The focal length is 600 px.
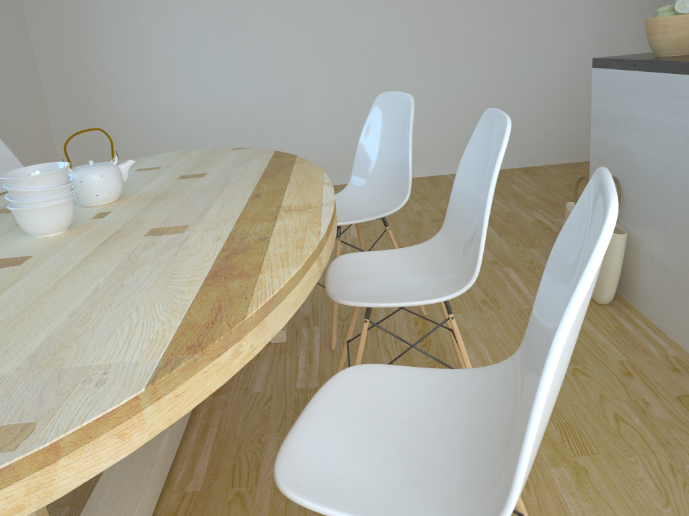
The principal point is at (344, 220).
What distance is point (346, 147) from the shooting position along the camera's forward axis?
486 centimetres

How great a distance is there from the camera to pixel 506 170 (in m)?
4.89

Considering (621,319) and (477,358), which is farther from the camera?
(621,319)

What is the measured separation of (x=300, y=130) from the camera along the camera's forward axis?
4811 mm

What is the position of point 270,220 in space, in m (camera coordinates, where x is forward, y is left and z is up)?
(1.36, 0.17, 0.00)

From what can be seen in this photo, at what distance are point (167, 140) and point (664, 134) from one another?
377cm

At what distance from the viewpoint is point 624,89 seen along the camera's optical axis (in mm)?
2273

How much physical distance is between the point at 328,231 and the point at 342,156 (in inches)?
143

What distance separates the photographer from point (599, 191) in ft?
2.62

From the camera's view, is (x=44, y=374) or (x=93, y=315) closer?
(x=44, y=374)

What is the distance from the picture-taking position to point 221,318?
0.87m

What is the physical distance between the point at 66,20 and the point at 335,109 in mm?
2152

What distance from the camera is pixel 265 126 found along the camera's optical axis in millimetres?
4797

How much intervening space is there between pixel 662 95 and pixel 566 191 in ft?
7.00

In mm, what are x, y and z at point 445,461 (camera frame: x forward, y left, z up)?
(944, -159, -383)

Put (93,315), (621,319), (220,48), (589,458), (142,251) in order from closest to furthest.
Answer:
(93,315) < (142,251) < (589,458) < (621,319) < (220,48)

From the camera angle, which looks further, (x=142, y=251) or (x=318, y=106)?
(x=318, y=106)

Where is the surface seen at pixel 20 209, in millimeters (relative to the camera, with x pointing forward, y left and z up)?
(1344, 731, 24)

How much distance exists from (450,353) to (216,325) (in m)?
1.45

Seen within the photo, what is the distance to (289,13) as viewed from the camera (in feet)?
15.0

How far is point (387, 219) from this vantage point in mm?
3845

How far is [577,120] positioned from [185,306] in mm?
4555

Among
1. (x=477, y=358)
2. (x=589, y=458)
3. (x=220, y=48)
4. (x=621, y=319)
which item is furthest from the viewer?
(x=220, y=48)
